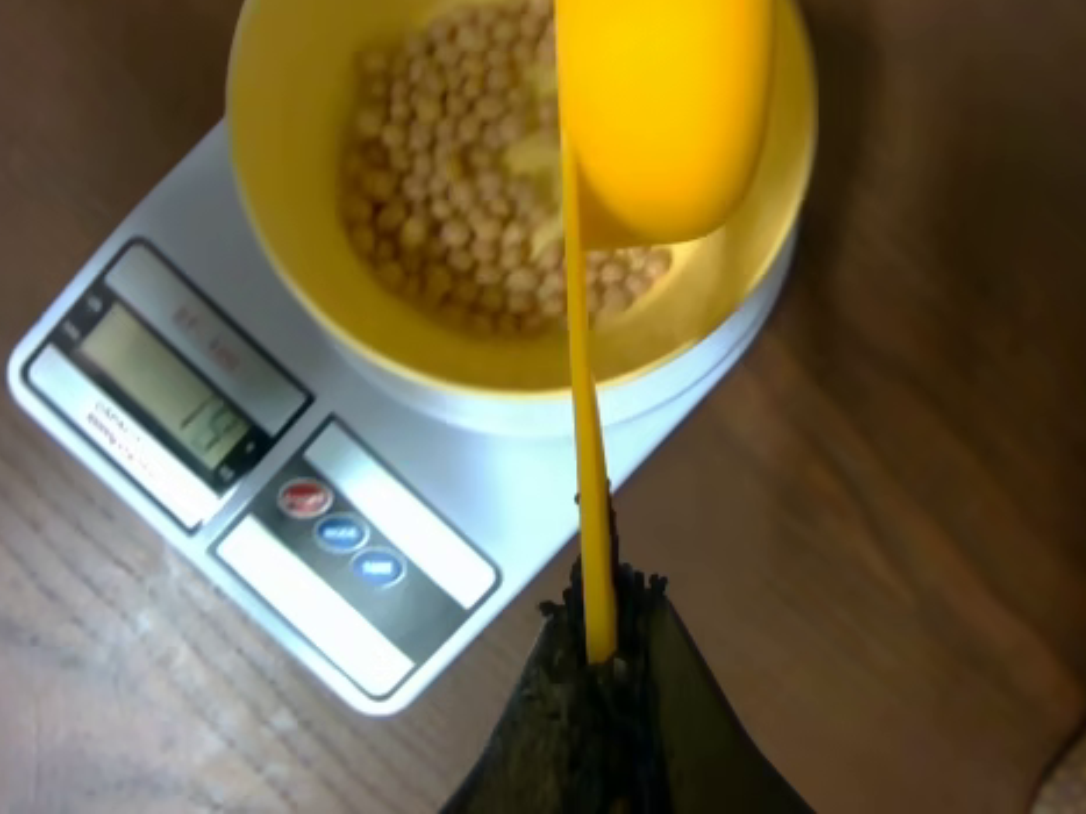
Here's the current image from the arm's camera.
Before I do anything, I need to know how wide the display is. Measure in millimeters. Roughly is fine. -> 17
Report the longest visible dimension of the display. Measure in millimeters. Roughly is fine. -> 51
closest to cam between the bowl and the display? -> bowl
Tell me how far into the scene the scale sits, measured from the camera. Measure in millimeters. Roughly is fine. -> 212
